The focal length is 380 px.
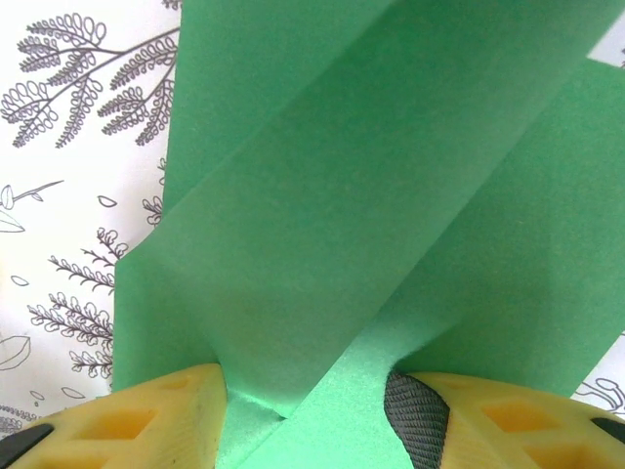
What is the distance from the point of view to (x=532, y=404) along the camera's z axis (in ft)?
0.226

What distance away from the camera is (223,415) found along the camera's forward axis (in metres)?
0.092

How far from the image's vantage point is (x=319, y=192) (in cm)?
7.1

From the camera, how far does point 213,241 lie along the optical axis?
0.078m

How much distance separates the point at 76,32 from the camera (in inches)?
2.71

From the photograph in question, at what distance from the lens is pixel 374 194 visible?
7.0 centimetres

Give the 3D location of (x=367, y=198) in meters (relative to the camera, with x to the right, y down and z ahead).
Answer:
(0.010, -0.007, 0.071)

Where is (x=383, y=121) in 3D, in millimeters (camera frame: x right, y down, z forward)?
(12, -19, 65)

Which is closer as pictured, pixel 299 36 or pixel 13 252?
pixel 299 36

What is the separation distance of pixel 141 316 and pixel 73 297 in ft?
0.065

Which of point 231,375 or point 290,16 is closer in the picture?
point 290,16

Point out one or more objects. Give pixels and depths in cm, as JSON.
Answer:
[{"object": "paper", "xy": [371, 195], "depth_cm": 7.0}]

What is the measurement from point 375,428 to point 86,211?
8.5 centimetres

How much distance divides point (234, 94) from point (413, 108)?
31 mm

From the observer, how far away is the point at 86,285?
92 millimetres

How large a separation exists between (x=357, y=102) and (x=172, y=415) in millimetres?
62

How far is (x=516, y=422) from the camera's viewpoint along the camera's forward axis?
0.232ft

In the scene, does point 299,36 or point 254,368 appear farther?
point 254,368
